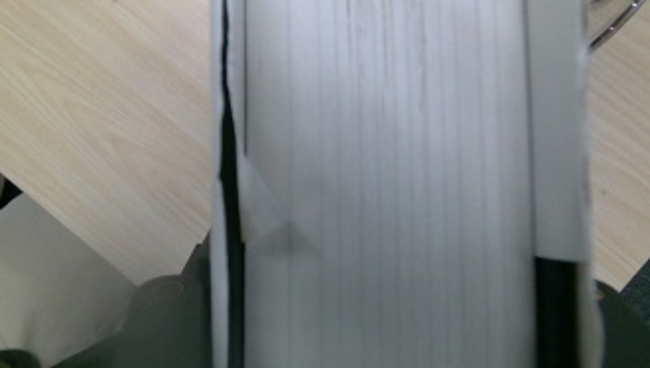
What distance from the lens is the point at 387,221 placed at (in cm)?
6.8

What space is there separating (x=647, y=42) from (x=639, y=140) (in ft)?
0.209

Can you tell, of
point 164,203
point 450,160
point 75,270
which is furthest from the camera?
point 75,270

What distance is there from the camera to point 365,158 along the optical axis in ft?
0.225

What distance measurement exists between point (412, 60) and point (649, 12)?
306 millimetres

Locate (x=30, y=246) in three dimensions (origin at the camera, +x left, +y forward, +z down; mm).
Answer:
(277, 388, 59)

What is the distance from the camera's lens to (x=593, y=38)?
285 millimetres

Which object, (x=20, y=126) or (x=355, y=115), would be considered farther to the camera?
(x=20, y=126)

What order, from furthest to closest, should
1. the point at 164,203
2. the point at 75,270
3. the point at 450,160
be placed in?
1. the point at 75,270
2. the point at 164,203
3. the point at 450,160

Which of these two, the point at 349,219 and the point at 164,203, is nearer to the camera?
the point at 349,219

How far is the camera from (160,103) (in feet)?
0.969

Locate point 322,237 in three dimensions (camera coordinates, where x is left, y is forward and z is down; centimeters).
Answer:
(0.1, 6.8, 0.9)

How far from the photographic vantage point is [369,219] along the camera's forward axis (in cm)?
6.8

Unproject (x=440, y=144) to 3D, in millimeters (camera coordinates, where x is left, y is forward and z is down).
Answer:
(-18, 69, -6)

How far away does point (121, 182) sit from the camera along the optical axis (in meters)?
0.296

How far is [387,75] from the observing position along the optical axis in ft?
0.226

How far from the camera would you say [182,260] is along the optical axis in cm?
29.5

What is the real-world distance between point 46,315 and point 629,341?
43.4cm

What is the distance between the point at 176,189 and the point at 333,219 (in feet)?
0.821

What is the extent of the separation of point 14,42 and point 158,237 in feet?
0.574

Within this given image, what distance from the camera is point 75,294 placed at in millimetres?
376
